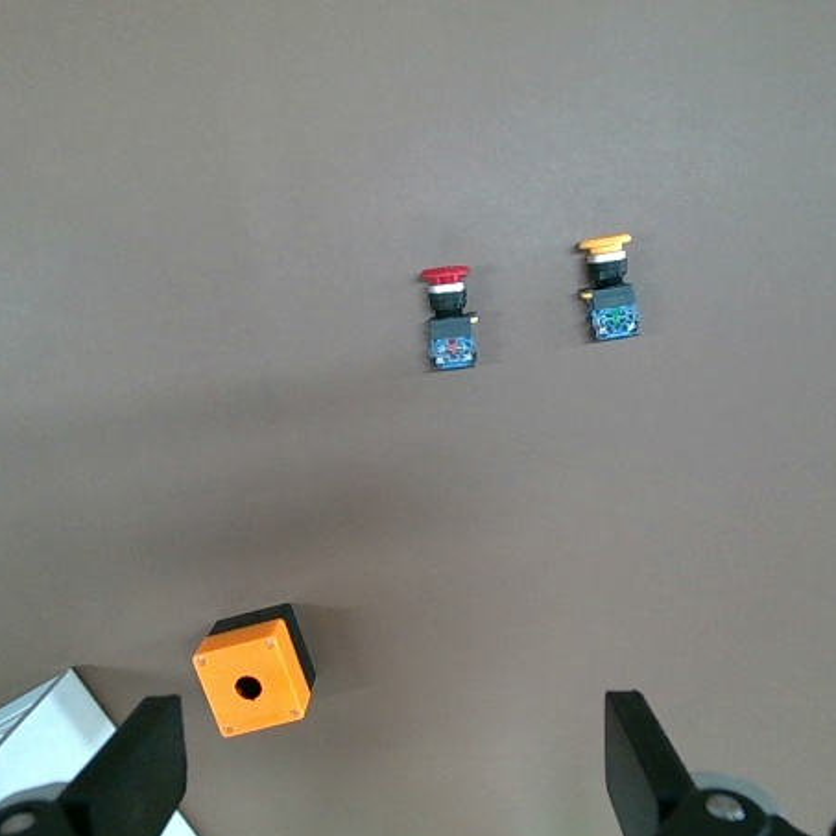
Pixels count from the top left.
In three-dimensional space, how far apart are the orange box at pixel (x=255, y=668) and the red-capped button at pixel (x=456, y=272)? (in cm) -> 35.1 centimeters
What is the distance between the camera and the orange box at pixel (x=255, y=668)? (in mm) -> 573 millimeters
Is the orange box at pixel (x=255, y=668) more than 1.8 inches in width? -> yes
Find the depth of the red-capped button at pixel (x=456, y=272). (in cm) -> 53.6 centimeters
